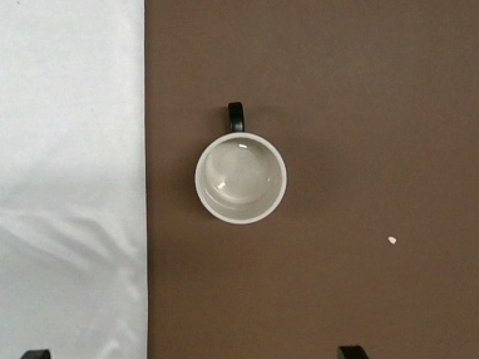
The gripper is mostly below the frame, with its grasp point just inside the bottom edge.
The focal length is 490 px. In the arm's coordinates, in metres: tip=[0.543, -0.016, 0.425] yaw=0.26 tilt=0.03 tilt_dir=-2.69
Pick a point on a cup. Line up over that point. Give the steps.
Cup: pixel (241, 171)
Spot straight below the gripper: (226, 186)
Gap right in the picture ≈ 0.017 m
Gap up in the picture ≈ 0.017 m
Picture right, in the arm's axes = (cos(yaw), sin(yaw)) = (cos(0.26), sin(0.26)) = (0.966, 0.257)
Picture up, in the arm's axes = (-sin(yaw), cos(yaw)) = (-0.257, 0.966)
Move = gap right × picture right + gap up × picture up = 0.017 × (0.966, 0.257) + 0.017 × (-0.257, 0.966) = (0.012, 0.021) m
Goal = tip + move = (0.543, -0.016) + (0.012, 0.021) = (0.555, 0.005) m
Distance to move = √(0.012² + 0.021²) = 0.024 m
Lined up to begin with (within 0.02 m)? 0.024 ≥ 0.02, so no
